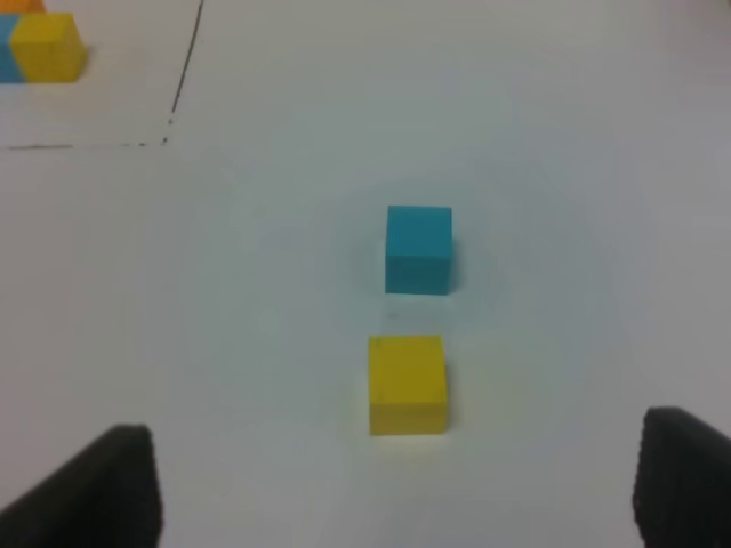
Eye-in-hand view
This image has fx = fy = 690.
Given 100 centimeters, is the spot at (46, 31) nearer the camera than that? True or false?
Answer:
true
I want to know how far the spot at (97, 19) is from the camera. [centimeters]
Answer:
Around 65.8 centimeters.
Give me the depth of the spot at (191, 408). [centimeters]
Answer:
The camera is 39.0 centimeters from the spot at (191, 408).
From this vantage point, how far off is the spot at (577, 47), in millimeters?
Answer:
About 595 millimeters from the camera.
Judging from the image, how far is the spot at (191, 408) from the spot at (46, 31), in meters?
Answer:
Somewhere around 0.353 meters.
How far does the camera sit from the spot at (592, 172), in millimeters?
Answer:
496 millimeters or so.
